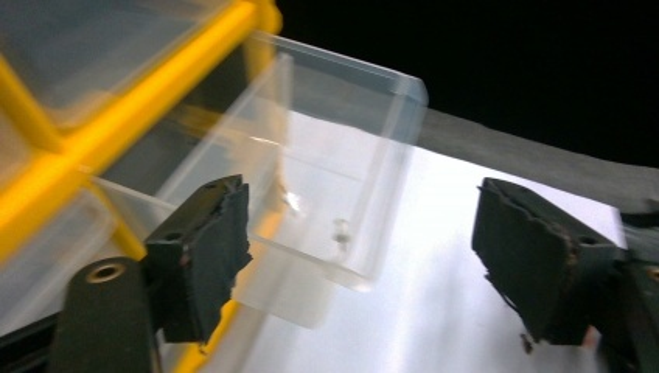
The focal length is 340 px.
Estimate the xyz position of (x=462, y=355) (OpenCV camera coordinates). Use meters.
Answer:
(0.111, 0.141, 0.280)

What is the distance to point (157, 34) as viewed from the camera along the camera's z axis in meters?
0.13

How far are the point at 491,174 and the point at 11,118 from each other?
42.9 cm

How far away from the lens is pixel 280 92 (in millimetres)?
199

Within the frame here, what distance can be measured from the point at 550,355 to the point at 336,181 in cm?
25.5

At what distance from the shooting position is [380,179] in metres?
0.13

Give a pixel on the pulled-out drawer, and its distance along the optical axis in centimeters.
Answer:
(342, 179), 38.6 centimeters

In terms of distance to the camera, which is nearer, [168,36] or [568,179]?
[168,36]

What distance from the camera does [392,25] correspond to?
3.467 feet

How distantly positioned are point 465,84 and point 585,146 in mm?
501

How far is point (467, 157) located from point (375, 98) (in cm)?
123.0

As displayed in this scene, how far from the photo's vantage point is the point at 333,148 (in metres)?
0.41

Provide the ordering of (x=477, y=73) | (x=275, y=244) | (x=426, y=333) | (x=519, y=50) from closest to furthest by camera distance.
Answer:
(x=275, y=244), (x=426, y=333), (x=519, y=50), (x=477, y=73)

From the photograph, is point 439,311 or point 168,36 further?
point 439,311

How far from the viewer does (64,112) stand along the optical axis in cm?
10.3

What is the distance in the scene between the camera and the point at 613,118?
43.03 inches

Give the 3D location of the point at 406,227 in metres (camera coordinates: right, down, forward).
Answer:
(0.080, 0.043, 0.353)

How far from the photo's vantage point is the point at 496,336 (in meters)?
0.29
